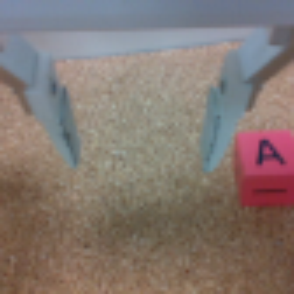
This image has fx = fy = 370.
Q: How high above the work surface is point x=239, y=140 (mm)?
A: 34 mm
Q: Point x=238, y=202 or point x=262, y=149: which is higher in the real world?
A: Point x=262, y=149
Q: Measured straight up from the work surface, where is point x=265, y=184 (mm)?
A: 24 mm
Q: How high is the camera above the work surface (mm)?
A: 214 mm
